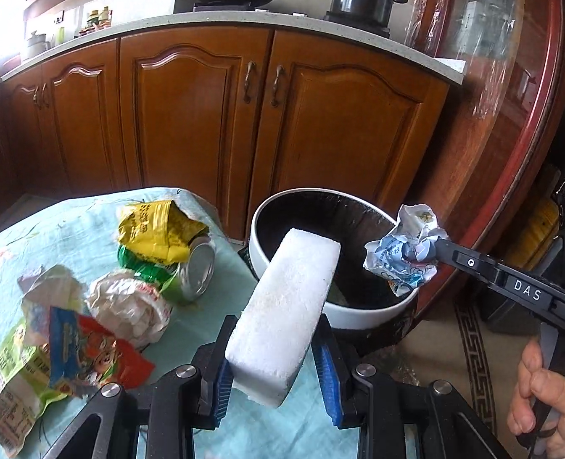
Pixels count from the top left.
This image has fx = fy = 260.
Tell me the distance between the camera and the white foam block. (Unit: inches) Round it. 4
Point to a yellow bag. (154,229)
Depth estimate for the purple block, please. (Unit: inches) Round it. not in this picture
